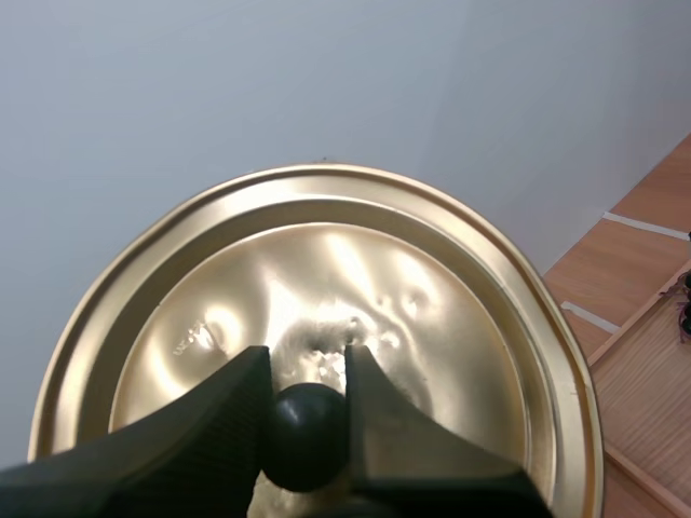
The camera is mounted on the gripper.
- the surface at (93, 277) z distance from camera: 0.35 meters
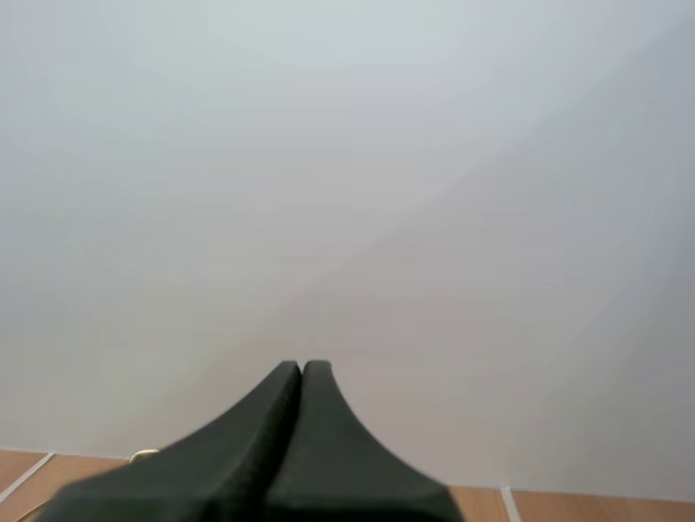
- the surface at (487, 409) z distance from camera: 0.51 meters
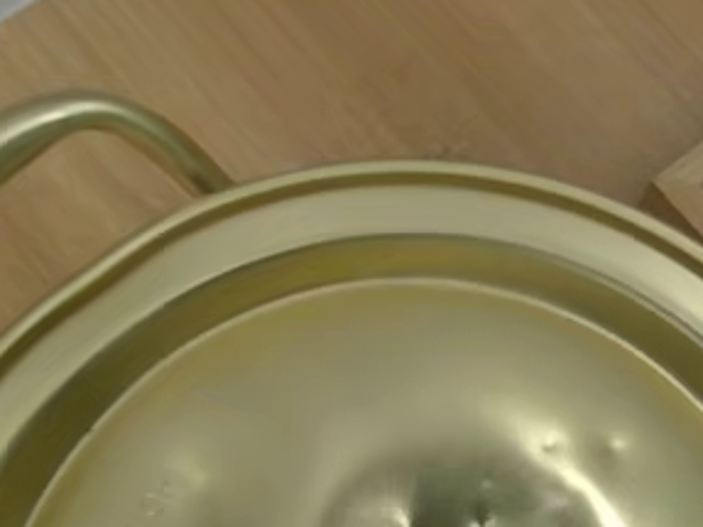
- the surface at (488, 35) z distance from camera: 0.26 meters
